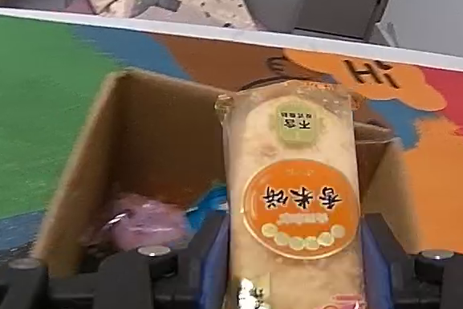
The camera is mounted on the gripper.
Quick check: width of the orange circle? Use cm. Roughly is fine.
3 centimeters.

